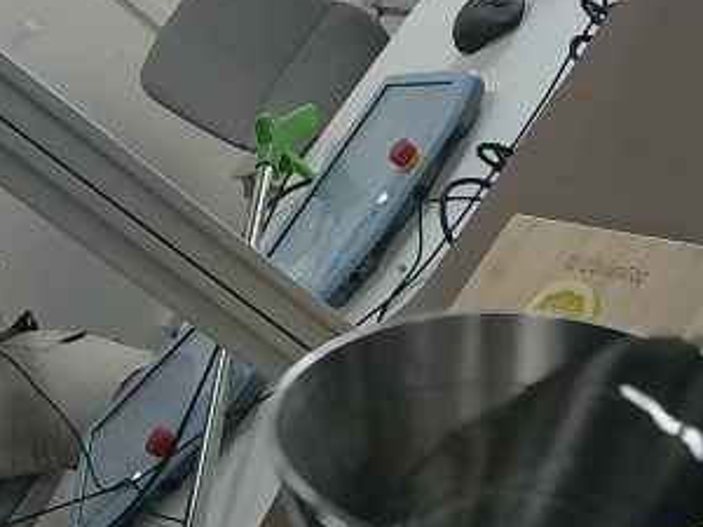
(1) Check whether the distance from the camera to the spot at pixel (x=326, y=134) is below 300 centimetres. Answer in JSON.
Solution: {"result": true}
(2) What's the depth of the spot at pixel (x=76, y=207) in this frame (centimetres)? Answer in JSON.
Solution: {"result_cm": 65.0}
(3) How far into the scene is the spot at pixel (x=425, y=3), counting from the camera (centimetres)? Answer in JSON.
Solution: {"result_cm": 148.9}
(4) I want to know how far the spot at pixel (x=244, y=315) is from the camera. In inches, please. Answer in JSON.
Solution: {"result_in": 27.4}
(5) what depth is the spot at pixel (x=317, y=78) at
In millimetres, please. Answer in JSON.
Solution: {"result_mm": 2204}
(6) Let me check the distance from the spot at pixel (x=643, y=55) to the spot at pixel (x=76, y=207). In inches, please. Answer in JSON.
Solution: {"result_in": 15.4}
